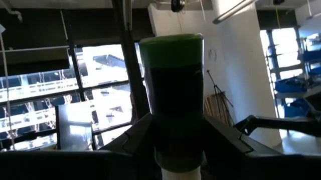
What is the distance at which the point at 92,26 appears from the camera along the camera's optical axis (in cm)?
305.8

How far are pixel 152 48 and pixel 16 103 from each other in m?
3.393

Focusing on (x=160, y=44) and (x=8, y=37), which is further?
(x=8, y=37)

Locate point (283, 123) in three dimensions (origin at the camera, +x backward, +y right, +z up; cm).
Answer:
(-76.1, 57.6, -15.0)

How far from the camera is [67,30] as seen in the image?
289.7 centimetres

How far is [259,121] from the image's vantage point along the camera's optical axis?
694 mm

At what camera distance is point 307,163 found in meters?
0.035

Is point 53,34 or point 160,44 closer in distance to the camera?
point 160,44

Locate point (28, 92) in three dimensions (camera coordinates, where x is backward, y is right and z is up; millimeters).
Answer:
(-2621, -2173, -18)

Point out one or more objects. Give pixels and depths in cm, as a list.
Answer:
- green-topped paint bottle (171,95): 8.0 cm

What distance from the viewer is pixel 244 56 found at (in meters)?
3.064

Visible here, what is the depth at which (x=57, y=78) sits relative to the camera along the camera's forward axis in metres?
2.790

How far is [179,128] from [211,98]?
3.731m

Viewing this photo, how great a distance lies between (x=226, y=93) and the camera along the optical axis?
144.90 inches

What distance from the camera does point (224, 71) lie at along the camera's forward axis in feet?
11.702

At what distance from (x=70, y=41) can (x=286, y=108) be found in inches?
172.49

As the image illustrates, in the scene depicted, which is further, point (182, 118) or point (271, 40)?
point (271, 40)

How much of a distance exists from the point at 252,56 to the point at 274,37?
2.000 metres
